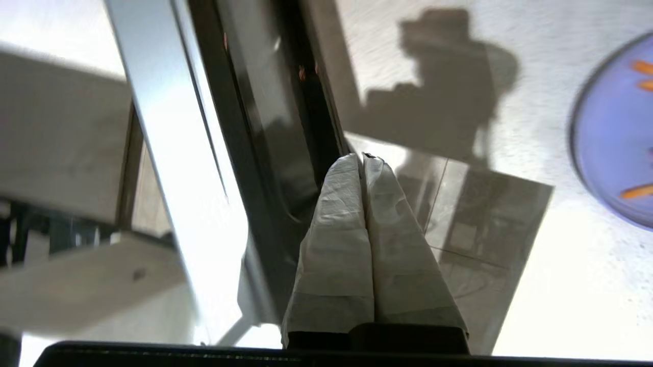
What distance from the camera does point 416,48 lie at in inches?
13.74

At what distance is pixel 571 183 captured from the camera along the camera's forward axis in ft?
1.10

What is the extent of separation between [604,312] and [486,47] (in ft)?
1.05

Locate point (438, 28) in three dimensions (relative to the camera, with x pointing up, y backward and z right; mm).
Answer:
(163, -340, 115)

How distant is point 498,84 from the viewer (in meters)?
0.33

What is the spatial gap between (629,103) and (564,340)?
0.873 ft

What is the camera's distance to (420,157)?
0.37 m

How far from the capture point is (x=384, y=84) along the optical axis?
0.36 m

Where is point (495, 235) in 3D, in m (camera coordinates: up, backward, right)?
(-0.057, -0.365, 0.188)

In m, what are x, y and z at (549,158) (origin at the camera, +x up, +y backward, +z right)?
(0.027, -0.335, 0.229)

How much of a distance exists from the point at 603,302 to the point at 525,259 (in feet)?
0.32

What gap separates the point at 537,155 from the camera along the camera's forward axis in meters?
0.34

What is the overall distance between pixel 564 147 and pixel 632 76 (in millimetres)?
81

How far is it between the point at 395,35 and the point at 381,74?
0.04 m

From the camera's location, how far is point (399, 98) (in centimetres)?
36.1

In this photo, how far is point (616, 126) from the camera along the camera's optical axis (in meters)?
0.31

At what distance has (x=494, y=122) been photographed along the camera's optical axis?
341 mm

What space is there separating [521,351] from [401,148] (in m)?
0.28
